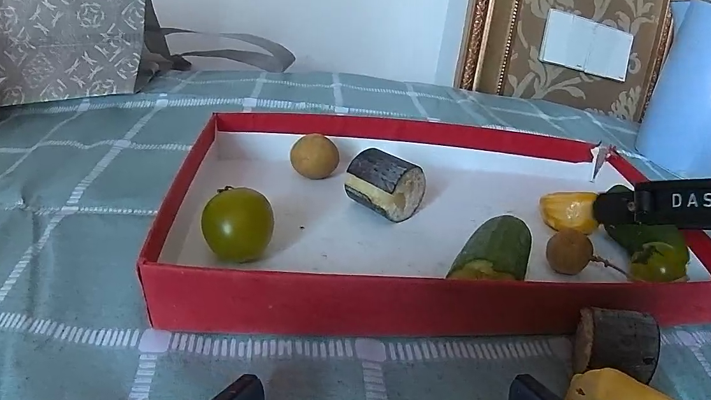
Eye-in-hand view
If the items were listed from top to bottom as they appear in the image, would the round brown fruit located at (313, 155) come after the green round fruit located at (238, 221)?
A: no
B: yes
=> A: no
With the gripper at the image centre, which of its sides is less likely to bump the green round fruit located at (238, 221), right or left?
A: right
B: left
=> A: right
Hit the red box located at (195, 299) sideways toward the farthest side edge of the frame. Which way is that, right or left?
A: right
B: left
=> A: right
